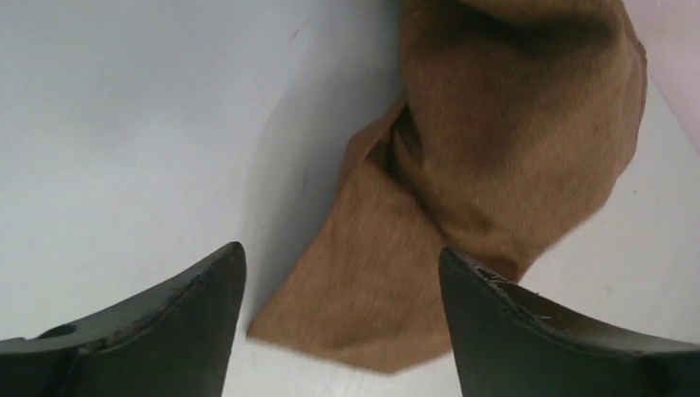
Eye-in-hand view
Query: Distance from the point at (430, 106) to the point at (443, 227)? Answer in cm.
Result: 6.1
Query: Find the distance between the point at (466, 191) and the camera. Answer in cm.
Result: 18.3
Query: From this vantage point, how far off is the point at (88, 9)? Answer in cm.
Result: 15.8
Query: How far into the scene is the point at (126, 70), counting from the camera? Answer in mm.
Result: 167
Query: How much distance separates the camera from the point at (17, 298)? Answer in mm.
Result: 158
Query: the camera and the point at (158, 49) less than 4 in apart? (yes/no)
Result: No
